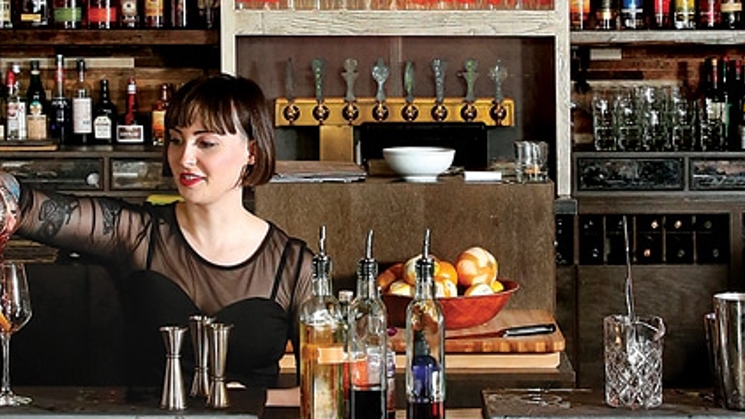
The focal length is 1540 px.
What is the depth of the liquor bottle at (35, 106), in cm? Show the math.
Edge pixels: (36, 59), (37, 142)
True span ≈ 32.2 cm
Span in pixels = sqrt((37 - 36)^2 + (142 - 59)^2) = 83 px
Depth = focal length * true span / span in pixels = 1540 * 32.2 / 83 = 597.4 cm
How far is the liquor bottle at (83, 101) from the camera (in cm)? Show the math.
Edge pixels: (83, 58), (81, 145)
True span ≈ 33.8 cm
Span in pixels = sqrt((83 - 81)^2 + (145 - 58)^2) = 87 px
Depth = focal length * true span / span in pixels = 1540 * 33.8 / 87 = 598.3 cm
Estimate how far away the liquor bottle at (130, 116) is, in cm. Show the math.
Edge pixels: (132, 77), (128, 145)
True span ≈ 26.5 cm
Span in pixels = sqrt((132 - 128)^2 + (145 - 77)^2) = 68 px
Depth = focal length * true span / span in pixels = 1540 * 26.5 / 68 = 600.1 cm
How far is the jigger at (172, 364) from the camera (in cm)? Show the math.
Edge pixels: (172, 325), (173, 412)
True span ≈ 12.8 cm
Span in pixels = sqrt((173 - 172)^2 + (412 - 325)^2) = 87 px
Depth = focal length * true span / span in pixels = 1540 * 12.8 / 87 = 226.6 cm
